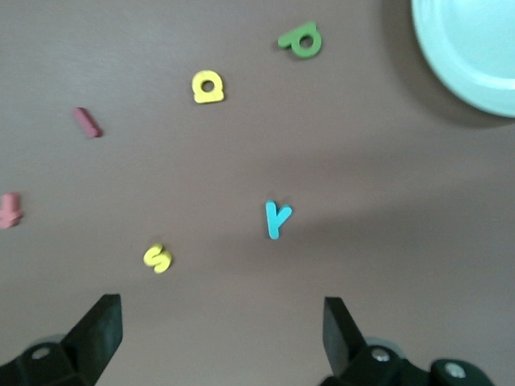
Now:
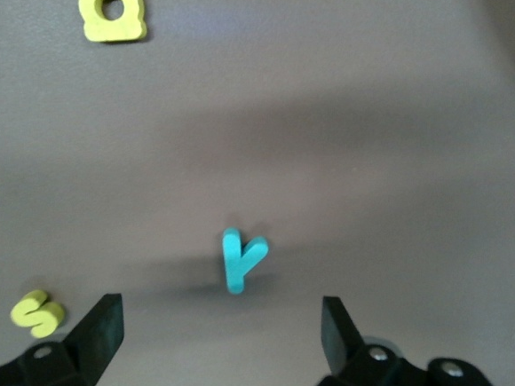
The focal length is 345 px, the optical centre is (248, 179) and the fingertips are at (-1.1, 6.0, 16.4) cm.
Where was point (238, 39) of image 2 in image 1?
[270, 98]
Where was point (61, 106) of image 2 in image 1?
[178, 136]
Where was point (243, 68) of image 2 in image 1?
[274, 112]
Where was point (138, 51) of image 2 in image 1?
[219, 106]
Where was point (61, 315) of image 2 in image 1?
[170, 258]
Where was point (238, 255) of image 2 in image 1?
[274, 215]
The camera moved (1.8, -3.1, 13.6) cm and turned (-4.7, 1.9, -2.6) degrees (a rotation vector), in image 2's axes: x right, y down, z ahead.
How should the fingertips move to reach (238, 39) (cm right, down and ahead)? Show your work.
Match in image 1: (270, 98)
Lens distortion: small
With the camera's turn undone = (270, 98) rotated by (4.7, -1.9, 2.6) degrees = (263, 69)
Shift in y = 69 - 39 = 30 px
Pixels from centre = 69 - 179 = -110 px
Depth = (focal length * move down - pixels from centre * move ahead) / shift = (345 * (-3.1) - (-110) * 13.6) / 30 = (-1069.5 - (-1496)) / 30 = 426.5 / 30 = 14.2 cm
Right of the camera = (x - centre x) * depth / focal length = (238 - 248) * 14.2 / 345 = -0.4 cm
Down from the camera = (y - centre y) * depth / focal length = (39 - 179) * 14.2 / 345 = -5.8 cm
Offset = (right, down, depth) - fingertips = (-0.4, -5.8, 14.2) - (-1.1, 6.0, 16.4) = (0.7, -11.8, -2.2) cm
Between the fingers? no
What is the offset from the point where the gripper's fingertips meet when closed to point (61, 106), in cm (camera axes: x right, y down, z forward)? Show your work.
Match in image 1: (178, 136)
Lens distortion: small
With the camera's turn undone = (178, 136) rotated by (4.7, -1.9, 2.6) degrees = (168, 103)
Shift in x = 168 - 61 = 107 px
Pixels from centre = 168 - 248 = -80 px
Depth = (focal length * move right - pixels from centre * move ahead) / shift = (345 * 1.8 - (-80) * 13.6) / 107 = (621 - (-1088)) / 107 = 1709 / 107 = 16.0 cm
Right of the camera = (x - centre x) * depth / focal length = (61 - 248) * 16.0 / 345 = -8.7 cm
Down from the camera = (y - centre y) * depth / focal length = (106 - 179) * 16.0 / 345 = -3.4 cm
Offset = (right, down, depth) - fingertips = (-8.7, -3.4, 16.0) - (-1.1, 6.0, 16.4) = (-7.6, -9.4, -0.4) cm
Between the fingers? no
